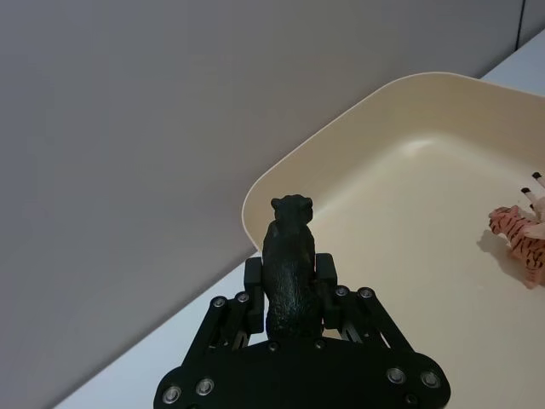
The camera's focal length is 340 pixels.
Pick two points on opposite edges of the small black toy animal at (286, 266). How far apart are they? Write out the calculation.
True size ≈ 2.4 cm
Edges: (263, 268), (313, 264)
Apparent size = √((313 − 263)² + (268 − 264)²) = 50 px
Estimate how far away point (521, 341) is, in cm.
22.3
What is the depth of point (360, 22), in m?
0.291
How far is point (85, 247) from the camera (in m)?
0.256
